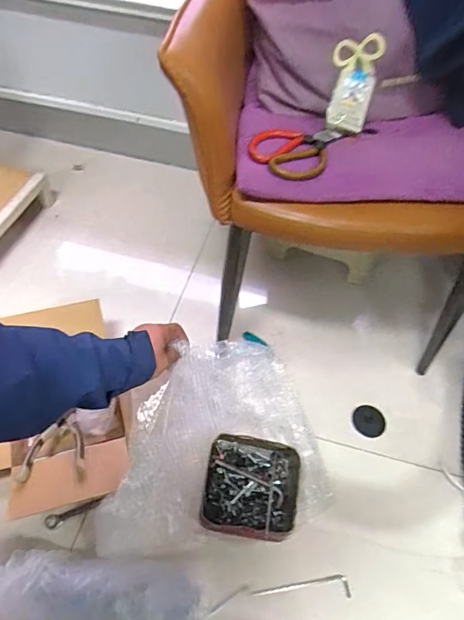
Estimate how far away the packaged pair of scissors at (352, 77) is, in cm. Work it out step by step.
Edge pixels: (371, 33), (342, 133)
Physical span across the line of sight ≈ 15.5 cm
Span in the image = √((371 − 342)² + (133 − 33)²) = 104 px
Focal length ≈ 450 px
Distance = focal length × physical span / span in the image = 450 × 15.5 / 104 = 67.1 cm
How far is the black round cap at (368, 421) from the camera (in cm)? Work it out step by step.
Edge pixels: (351, 421), (385, 421)
Physical span across the line of sight ≈ 6.8 cm
Span in the image = 385 − 351 = 34 px
Distance = focal length × physical span / span in the image = 450 × 6.8 / 34 = 90.0 cm
